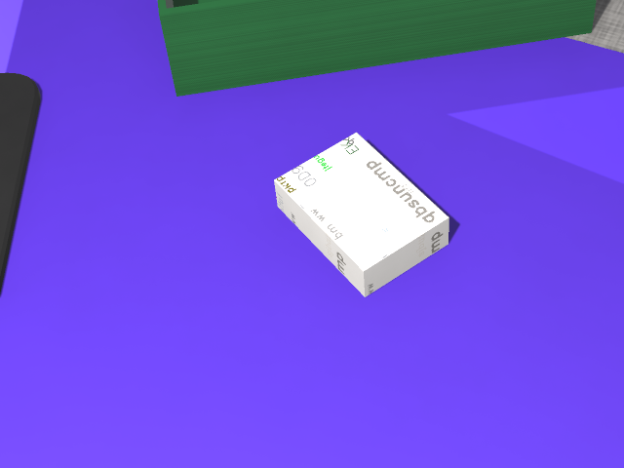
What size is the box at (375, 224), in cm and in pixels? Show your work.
Physical size ≈ 9.7 cm
Edge pixels: (311, 158), (413, 264)
Apparent size = sqrt((413 - 311)^2 + (264 - 158)^2) = 147 px
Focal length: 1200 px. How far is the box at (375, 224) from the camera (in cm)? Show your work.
Depth = focal length * physical size / apparent size = 1200 * 9.7 / 147 = 79.2 cm
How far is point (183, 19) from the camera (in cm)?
79.4
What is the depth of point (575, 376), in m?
0.681
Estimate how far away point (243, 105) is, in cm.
83.7
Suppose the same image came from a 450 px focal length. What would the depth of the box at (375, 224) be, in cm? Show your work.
Depth = focal length * physical size / apparent size = 450 * 9.7 / 147 = 29.7 cm
